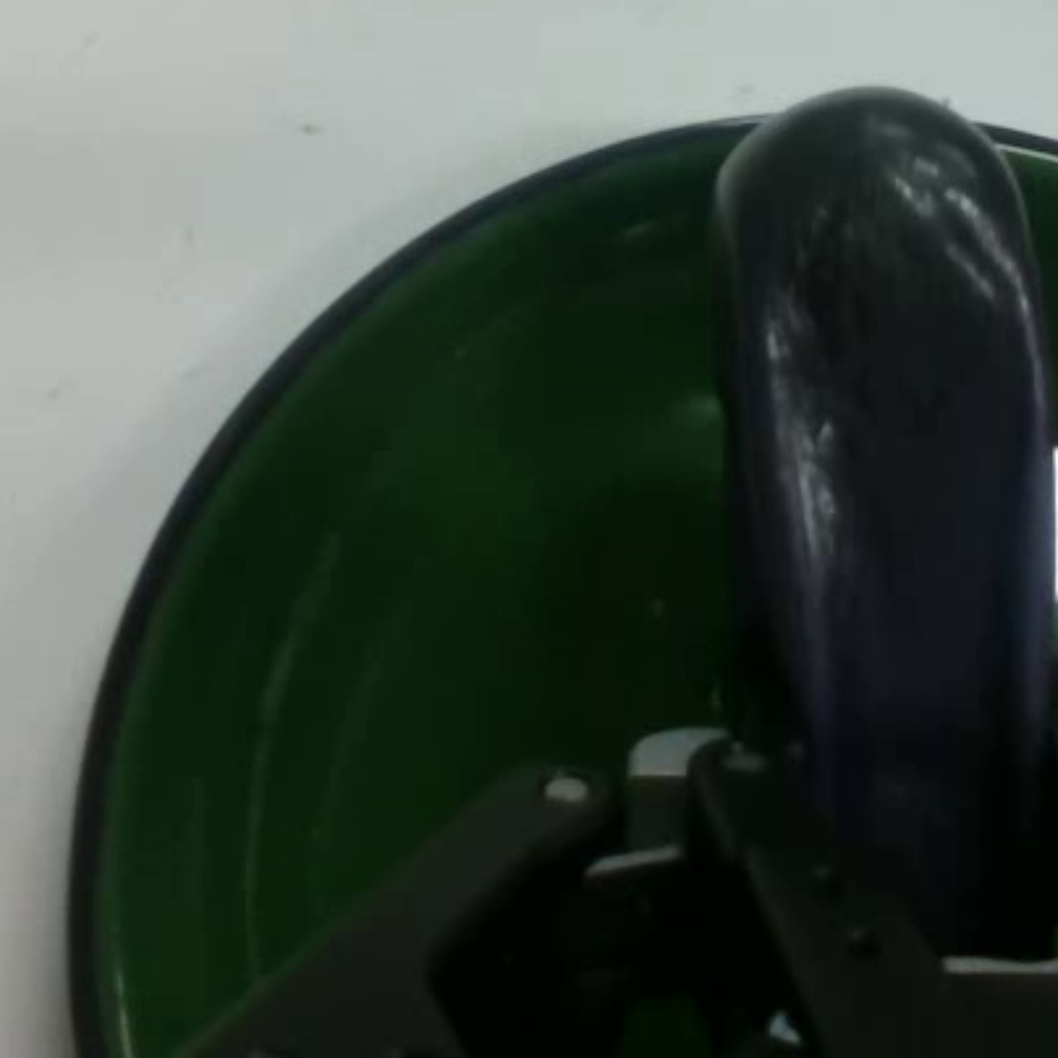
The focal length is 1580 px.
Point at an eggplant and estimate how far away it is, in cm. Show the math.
Pixel: (899, 480)
Opposite edges: (864, 87), (923, 905)
Span in the image = √((923 - 864)² + (905 - 87)²) = 820 px
Real span ≈ 8.4 cm
Distance from the camera = focal length × real span / span in the image = 1580 × 8.4 / 820 = 16.2 cm
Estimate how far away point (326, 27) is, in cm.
29.6
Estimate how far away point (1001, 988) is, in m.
0.108
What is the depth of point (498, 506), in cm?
25.0
